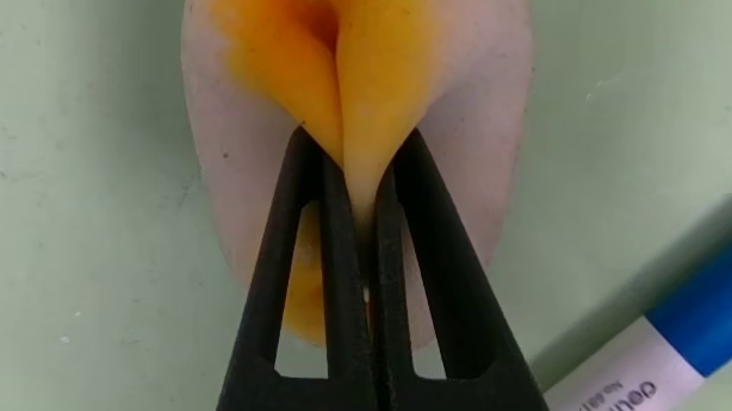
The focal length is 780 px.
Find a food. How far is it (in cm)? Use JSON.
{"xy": [355, 7], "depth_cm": 11.4}
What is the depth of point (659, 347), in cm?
14.1
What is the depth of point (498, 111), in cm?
13.0
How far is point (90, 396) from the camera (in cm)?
16.9
